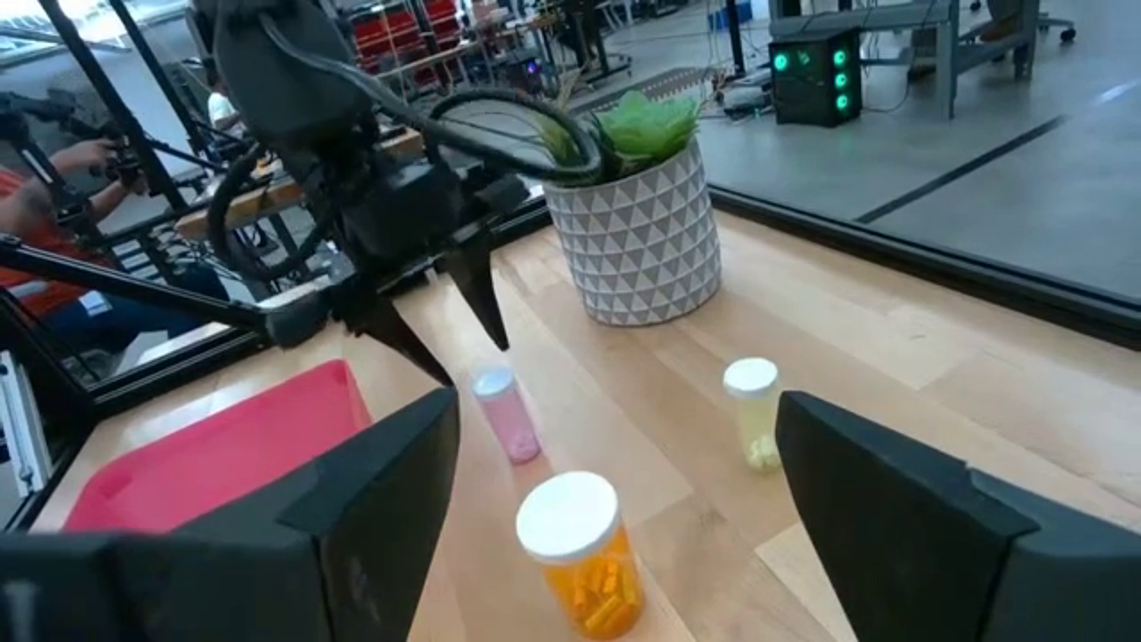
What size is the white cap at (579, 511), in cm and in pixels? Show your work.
Real size ≈ 4.5 cm
Opposite edges: (520, 541), (616, 494)
Size in pixels = √((616 − 520)² + (541 − 494)²) = 107 px
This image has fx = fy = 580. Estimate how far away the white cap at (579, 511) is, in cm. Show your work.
Distance = focal length × real size ÷ size in pixels = 580 × 4.5 ÷ 107 = 24.4 cm
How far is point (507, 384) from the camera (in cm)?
35.7
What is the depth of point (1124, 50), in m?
3.447
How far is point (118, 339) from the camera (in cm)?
206.7
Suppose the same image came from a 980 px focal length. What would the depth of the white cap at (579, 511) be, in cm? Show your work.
Distance = focal length × real size ÷ size in pixels = 980 × 4.5 ÷ 107 = 41.2 cm
